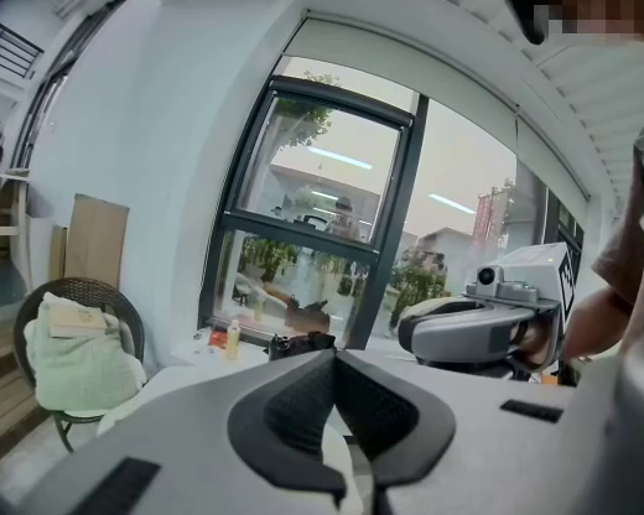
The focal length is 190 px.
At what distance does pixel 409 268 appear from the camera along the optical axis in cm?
103.9

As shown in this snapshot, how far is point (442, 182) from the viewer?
0.978 meters

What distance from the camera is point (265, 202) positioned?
3.199 feet

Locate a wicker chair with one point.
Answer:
[114, 305]

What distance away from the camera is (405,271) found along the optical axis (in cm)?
104.1

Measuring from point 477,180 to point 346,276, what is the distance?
1114mm

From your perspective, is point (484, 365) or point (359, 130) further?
point (359, 130)

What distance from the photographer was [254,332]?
1.038 metres

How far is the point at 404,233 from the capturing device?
1.007 m

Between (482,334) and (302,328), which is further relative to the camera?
(302,328)

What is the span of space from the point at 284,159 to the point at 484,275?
3.431 feet

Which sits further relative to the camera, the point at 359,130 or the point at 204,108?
the point at 359,130

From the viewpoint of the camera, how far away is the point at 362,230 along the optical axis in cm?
100.4

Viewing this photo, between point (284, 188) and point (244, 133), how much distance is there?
376 mm

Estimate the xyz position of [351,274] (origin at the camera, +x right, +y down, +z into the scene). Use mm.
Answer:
(170, 98, 1081)

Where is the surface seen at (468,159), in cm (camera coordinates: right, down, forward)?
(96.3, -66.7, 96.0)

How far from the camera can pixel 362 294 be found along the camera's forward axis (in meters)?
1.083

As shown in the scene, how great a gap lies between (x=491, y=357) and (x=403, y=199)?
97.6 centimetres
